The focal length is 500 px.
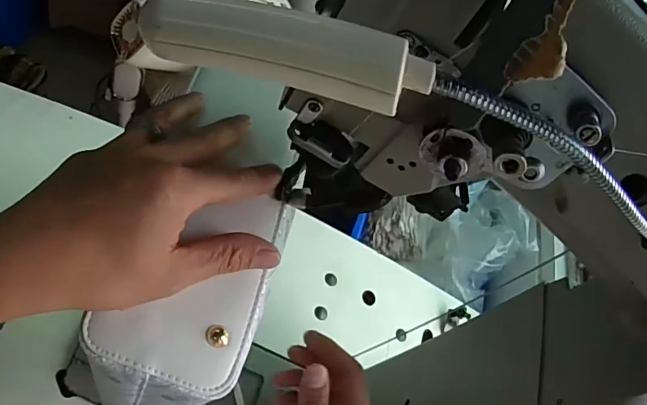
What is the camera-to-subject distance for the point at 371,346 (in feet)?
2.77

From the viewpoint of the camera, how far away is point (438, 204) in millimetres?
318

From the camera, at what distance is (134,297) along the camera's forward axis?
225mm

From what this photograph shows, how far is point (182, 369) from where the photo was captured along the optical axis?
242mm

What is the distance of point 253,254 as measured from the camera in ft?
0.89

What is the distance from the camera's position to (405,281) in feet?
3.04

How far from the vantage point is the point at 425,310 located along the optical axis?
922 mm

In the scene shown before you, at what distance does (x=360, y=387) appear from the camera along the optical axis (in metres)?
0.39

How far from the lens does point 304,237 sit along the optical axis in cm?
87.7
